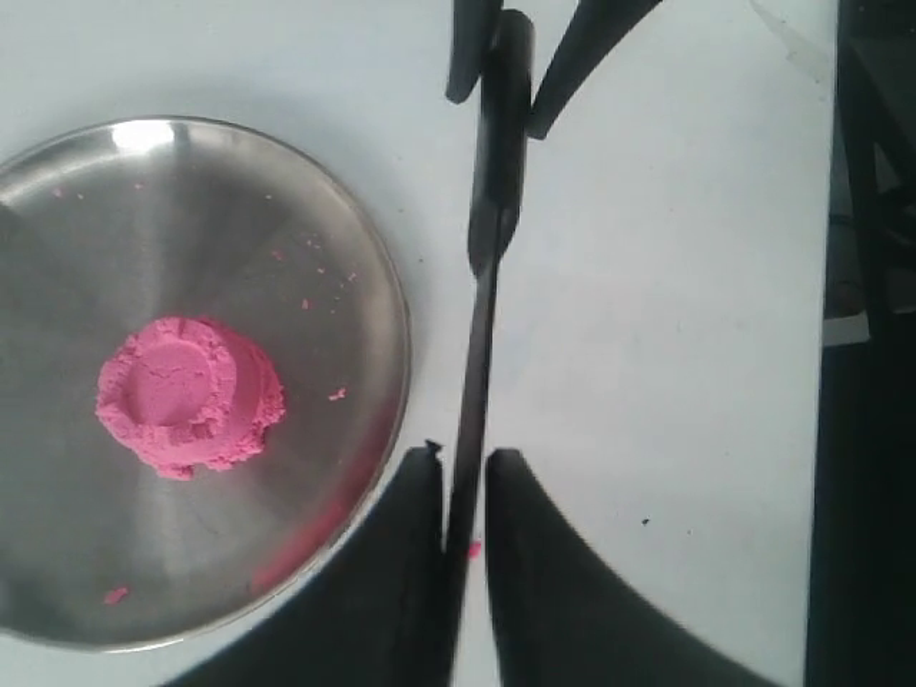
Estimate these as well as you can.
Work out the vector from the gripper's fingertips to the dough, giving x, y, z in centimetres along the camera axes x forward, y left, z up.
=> (20.2, 12.5, -0.5)
